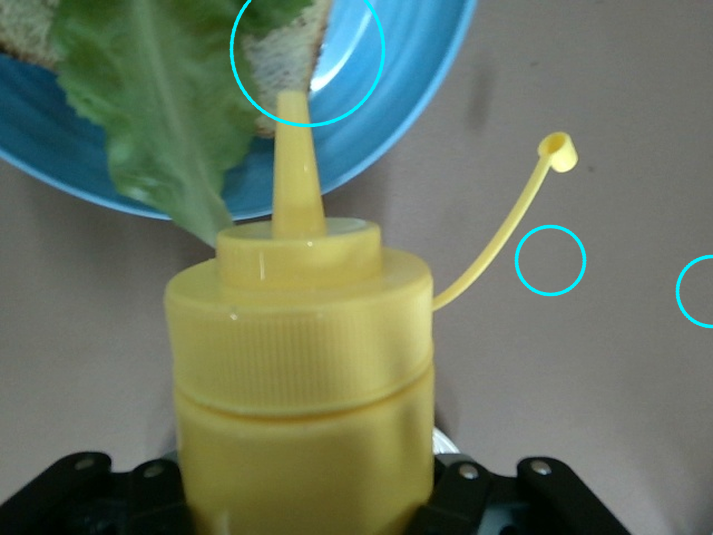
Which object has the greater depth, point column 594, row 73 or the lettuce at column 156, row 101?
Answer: point column 594, row 73
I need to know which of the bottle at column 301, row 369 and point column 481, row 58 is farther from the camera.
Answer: point column 481, row 58
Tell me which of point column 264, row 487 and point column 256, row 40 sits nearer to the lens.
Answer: point column 264, row 487
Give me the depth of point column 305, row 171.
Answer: 13.9 cm
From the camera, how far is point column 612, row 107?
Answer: 20.7 cm
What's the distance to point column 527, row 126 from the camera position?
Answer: 20.4 cm
